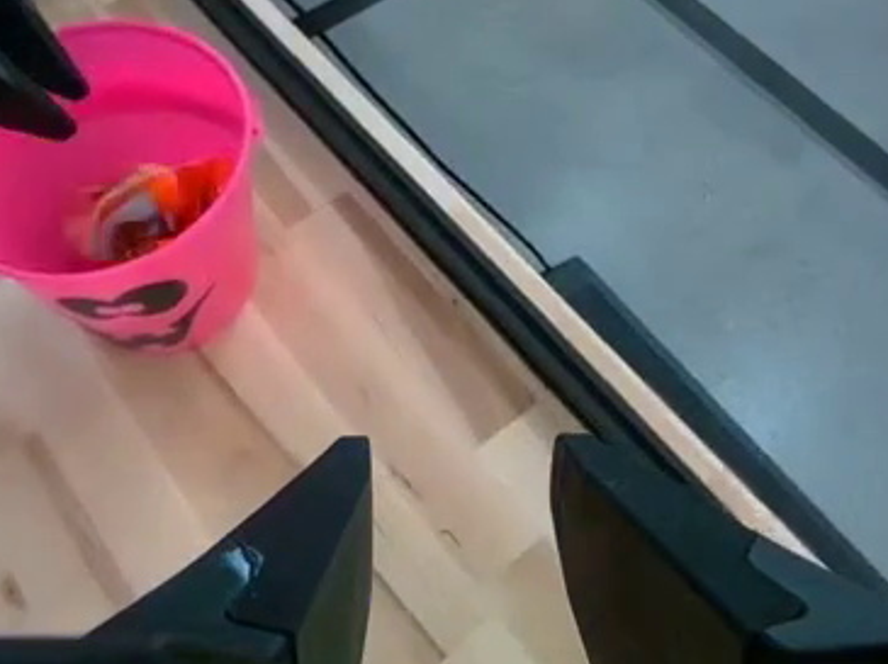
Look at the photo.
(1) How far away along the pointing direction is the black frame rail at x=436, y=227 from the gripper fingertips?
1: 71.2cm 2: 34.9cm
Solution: 2
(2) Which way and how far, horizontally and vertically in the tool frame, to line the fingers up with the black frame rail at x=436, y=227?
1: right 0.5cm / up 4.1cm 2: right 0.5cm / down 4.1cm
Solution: 2
